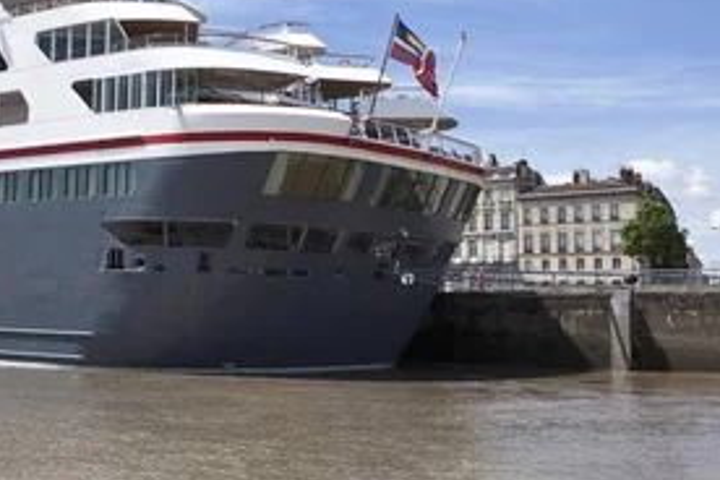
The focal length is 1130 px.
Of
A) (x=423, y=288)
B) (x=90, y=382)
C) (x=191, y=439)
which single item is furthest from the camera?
(x=423, y=288)

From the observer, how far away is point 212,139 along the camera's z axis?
27.4m

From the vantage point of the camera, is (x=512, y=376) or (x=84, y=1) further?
(x=512, y=376)

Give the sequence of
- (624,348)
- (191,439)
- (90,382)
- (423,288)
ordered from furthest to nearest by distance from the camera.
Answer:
(624,348) → (423,288) → (90,382) → (191,439)

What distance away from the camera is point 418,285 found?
32793mm

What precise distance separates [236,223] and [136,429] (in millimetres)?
8072

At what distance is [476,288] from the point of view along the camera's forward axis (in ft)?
157

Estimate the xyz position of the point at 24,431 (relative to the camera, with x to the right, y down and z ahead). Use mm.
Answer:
(-6024, 3447, 20331)

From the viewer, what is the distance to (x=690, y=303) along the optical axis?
129 feet

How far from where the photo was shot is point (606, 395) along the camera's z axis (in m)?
31.3

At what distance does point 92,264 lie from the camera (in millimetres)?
28482

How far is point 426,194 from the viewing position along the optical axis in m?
32.1

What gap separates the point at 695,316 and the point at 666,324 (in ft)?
3.21

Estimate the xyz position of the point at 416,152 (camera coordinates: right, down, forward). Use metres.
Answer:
(1.51, -2.37, 30.84)

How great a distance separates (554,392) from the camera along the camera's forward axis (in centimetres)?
3174

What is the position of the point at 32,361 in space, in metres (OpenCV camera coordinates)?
(-8.72, 3.24, 29.98)

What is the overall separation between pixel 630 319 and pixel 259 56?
17209 millimetres

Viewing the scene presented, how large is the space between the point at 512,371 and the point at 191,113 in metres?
17.0

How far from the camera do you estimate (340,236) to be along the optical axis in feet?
98.0

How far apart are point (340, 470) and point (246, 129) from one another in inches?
465

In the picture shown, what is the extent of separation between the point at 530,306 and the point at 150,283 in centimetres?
1812

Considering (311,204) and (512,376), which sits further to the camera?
(512,376)

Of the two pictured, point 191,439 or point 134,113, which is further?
point 134,113
